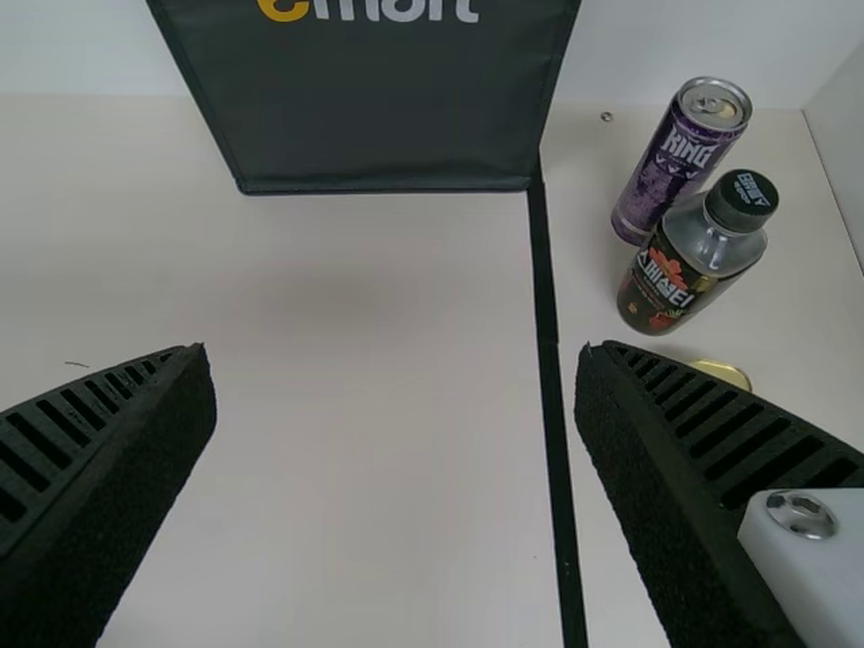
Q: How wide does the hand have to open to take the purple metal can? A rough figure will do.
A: 53 mm.
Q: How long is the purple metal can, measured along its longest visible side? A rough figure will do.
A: 155 mm.
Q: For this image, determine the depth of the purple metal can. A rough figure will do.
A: 383 mm.
